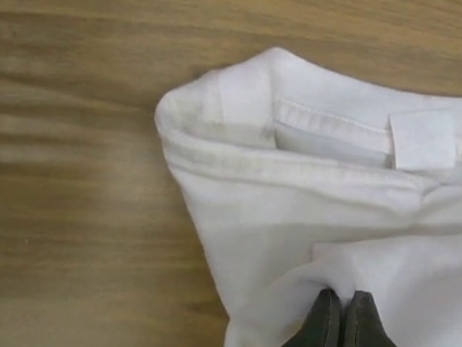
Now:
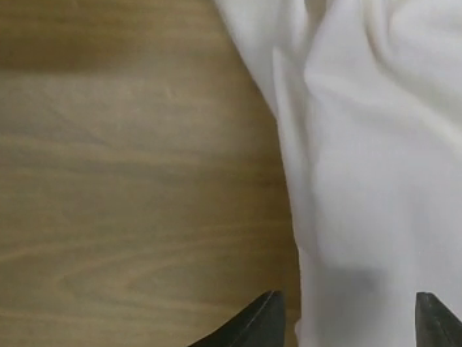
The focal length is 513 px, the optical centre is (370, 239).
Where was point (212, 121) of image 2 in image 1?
[145, 336]
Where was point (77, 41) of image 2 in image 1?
[25, 272]
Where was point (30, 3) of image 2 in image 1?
out of view
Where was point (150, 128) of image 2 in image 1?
[87, 344]
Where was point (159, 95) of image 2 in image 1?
[98, 316]
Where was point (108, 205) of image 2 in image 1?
out of view
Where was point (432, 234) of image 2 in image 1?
out of view
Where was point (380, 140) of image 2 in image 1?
out of view
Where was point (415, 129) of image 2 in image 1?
out of view
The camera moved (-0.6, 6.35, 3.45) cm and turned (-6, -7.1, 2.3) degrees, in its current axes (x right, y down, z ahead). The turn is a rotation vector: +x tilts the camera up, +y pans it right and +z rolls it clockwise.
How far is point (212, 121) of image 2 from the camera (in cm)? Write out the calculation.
In image 1: (145, 336)
Lens distortion: small
Corrected for the turn = (145, 336) rotated by (6, 7.1, -2.3) degrees = (223, 285)
Parallax in y = 285 - 121 = 164 px
Pixels from centre = 285 - 239 = 46 px
Depth = (focal length * move down - pixels from centre * move ahead) / parallax = (513 * 6.35 - 46 * 3.45) / 164 = (3257.55 - 158.7) / 164 = 3098.85 / 164 = 18.9 cm
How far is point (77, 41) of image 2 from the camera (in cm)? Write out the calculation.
In image 1: (25, 272)
Lens distortion: too large to triangulate
Estimated depth ~ 17.2 cm
